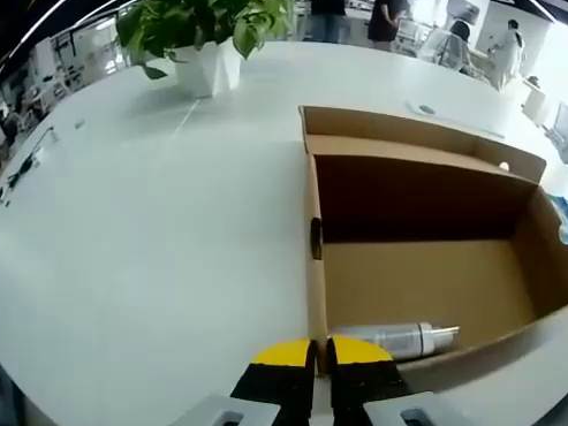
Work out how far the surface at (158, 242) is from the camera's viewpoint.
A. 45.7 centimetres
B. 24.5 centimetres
B. 24.5 centimetres
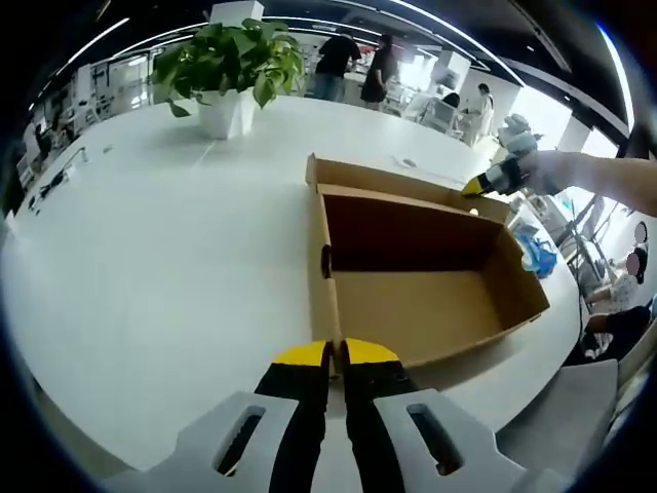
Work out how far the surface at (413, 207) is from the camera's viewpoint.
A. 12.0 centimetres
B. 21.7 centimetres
B. 21.7 centimetres
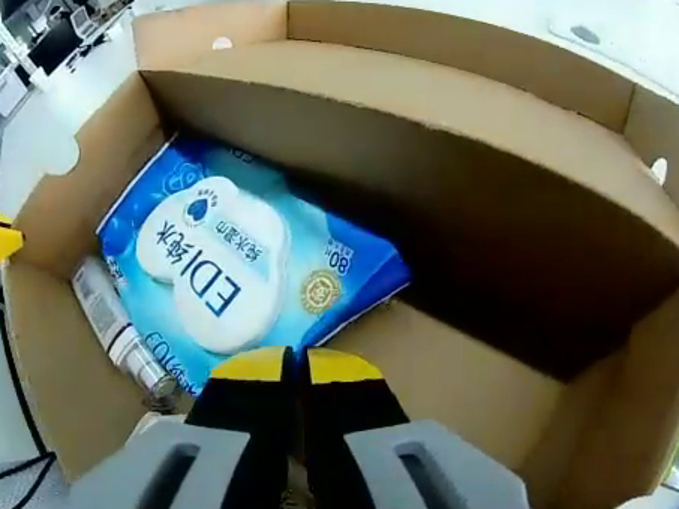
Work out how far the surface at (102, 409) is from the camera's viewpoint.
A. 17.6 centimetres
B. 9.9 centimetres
B. 9.9 centimetres
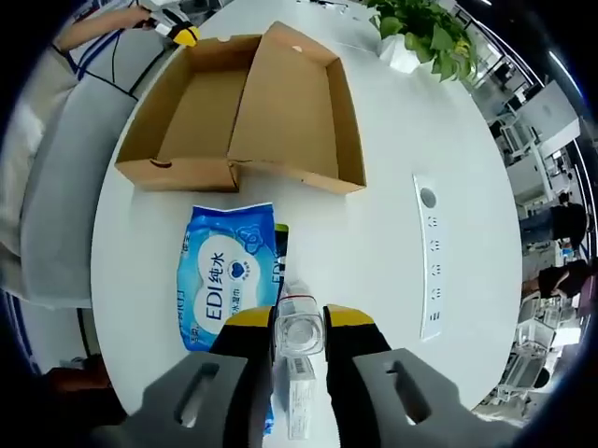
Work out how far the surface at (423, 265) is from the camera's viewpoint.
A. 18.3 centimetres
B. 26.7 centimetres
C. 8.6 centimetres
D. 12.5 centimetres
B. 26.7 centimetres
